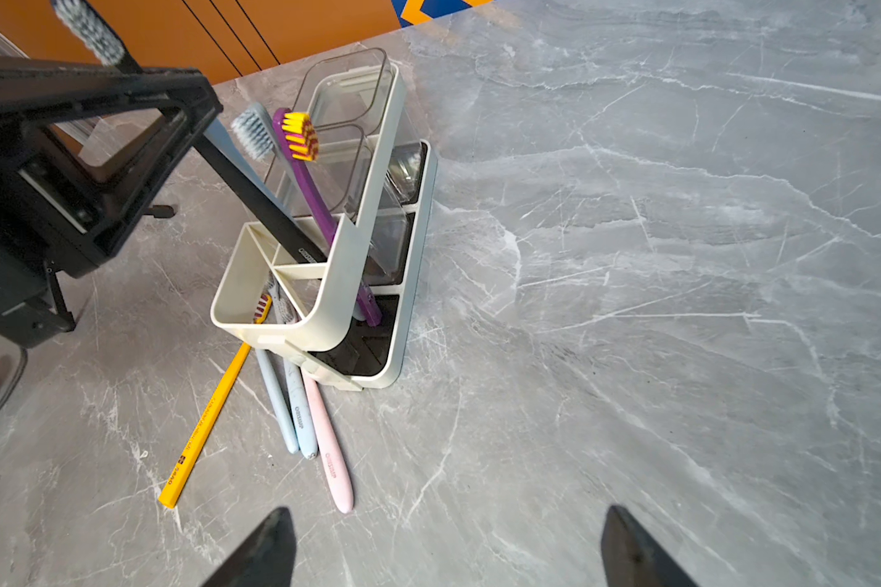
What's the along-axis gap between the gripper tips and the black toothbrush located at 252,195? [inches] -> Close to 6.2 inches.
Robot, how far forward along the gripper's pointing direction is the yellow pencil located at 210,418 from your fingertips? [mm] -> 210 millimetres from the fingertips.
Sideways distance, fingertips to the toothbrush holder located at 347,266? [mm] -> 63 millimetres left to line up with the toothbrush holder located at 347,266.
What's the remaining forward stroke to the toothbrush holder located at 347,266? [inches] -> Around 6.8 inches to go.
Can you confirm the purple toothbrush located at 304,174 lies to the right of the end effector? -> No
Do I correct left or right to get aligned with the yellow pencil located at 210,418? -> Should be left.
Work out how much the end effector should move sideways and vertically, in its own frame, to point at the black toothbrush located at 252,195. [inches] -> The alignment correction needed for the black toothbrush located at 252,195 in the tool frame is 4.2 inches left and 1.2 inches up.
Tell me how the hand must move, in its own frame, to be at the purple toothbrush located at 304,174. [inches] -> The hand-frame displacement from the fingertips to the purple toothbrush located at 304,174 is 3.0 inches left, 1.7 inches up and 6.0 inches forward.
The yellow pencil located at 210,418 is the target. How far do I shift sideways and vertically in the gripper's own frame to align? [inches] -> To line the gripper up with the yellow pencil located at 210,418 in its own frame, it should move 8.1 inches left and 6.4 inches down.
